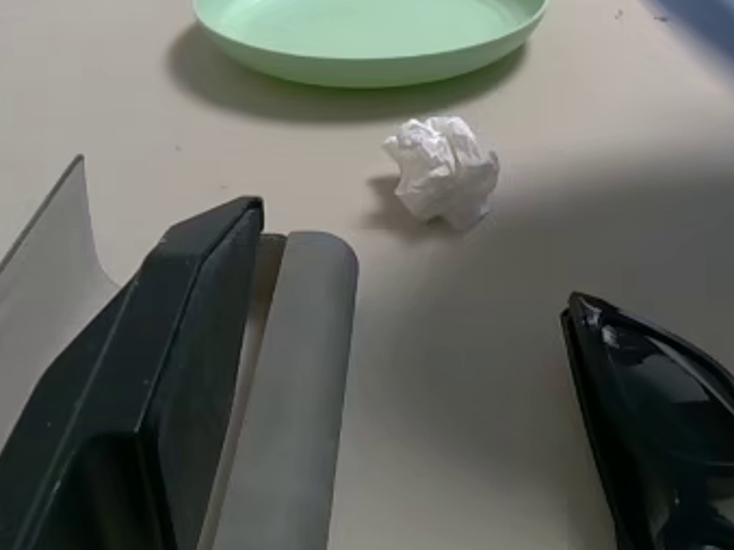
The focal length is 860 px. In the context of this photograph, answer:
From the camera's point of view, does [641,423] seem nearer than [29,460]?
No

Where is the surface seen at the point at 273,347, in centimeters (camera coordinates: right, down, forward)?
(-2.5, 1.9, 23.5)

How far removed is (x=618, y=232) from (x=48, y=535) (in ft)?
0.901

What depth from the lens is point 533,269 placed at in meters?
0.303

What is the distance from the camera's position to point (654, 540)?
0.194m

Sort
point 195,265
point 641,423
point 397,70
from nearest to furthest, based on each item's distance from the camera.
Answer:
point 195,265 < point 641,423 < point 397,70

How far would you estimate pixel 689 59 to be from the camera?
0.436 m

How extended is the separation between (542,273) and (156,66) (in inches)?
10.14

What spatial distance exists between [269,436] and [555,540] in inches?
3.00

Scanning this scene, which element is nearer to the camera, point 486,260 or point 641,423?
point 641,423

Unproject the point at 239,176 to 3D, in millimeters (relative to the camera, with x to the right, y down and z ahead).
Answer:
(-53, -42, 361)

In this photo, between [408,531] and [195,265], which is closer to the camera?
[195,265]

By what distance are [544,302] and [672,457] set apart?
0.295 feet

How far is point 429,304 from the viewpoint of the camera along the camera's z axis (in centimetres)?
29.1

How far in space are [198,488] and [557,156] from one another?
29.2cm

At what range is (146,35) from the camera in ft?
1.598

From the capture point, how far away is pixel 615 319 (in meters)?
0.250

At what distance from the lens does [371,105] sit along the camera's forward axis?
0.409 meters

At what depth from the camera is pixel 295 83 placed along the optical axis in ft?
1.415

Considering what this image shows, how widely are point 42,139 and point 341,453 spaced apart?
0.234 metres

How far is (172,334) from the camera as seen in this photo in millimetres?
94

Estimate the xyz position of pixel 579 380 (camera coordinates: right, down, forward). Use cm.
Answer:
(6.0, 3.0, 24.1)

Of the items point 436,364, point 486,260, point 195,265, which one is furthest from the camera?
point 486,260
